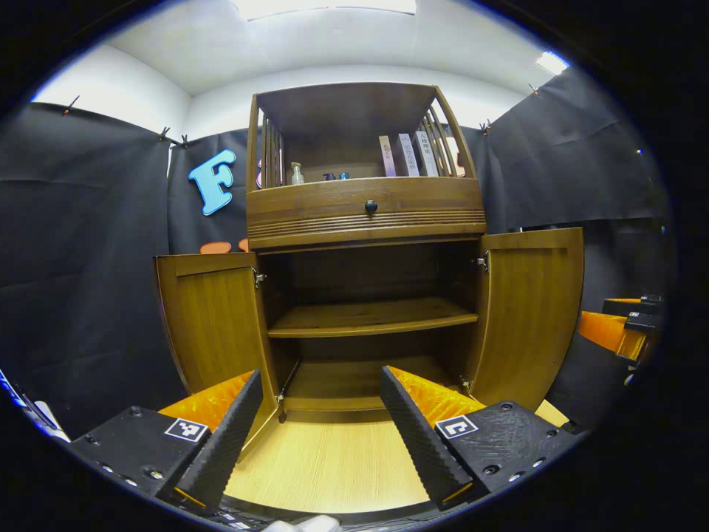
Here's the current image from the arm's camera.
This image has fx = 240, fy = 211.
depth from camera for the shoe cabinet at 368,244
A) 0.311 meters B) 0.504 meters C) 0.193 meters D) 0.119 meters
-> B
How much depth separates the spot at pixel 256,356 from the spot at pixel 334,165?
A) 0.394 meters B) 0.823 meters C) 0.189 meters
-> A
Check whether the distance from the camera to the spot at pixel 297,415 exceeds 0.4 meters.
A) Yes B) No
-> A
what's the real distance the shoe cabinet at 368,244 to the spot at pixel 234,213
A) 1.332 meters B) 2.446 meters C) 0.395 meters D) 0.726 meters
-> D
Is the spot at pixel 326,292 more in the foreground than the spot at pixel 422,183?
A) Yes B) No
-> B
